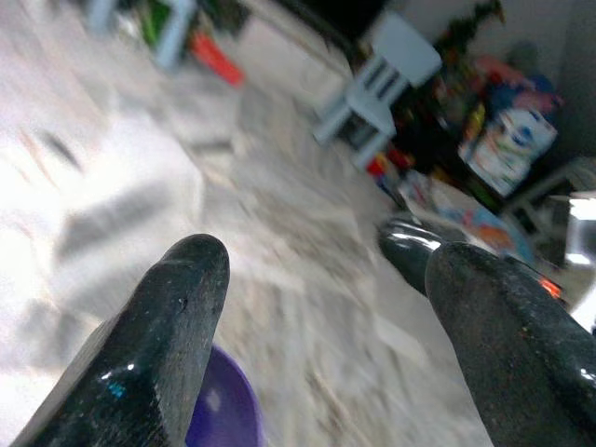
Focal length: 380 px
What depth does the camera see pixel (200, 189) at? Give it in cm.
Approx. 118.7 cm.
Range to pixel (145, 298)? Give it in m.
Approx. 0.063 m.
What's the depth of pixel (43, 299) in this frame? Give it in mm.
Approx. 756 mm.
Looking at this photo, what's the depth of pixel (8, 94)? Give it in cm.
Approx. 95.4 cm.
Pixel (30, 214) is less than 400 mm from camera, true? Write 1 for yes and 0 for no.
0
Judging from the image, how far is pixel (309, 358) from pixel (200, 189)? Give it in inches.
Approx. 24.1 in.
